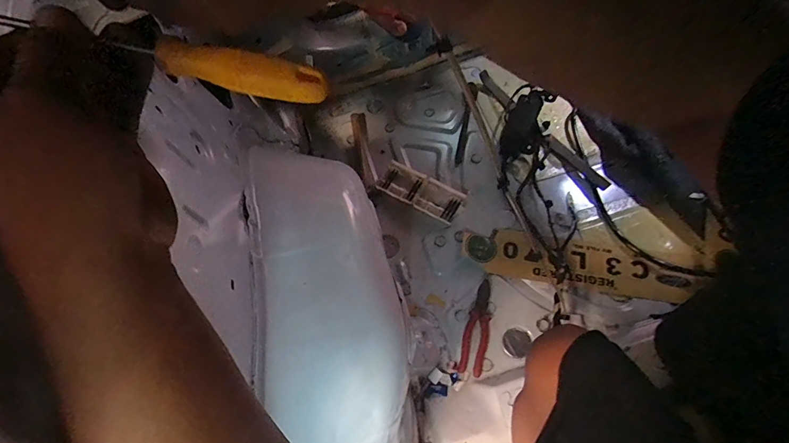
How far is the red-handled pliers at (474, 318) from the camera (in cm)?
85.1
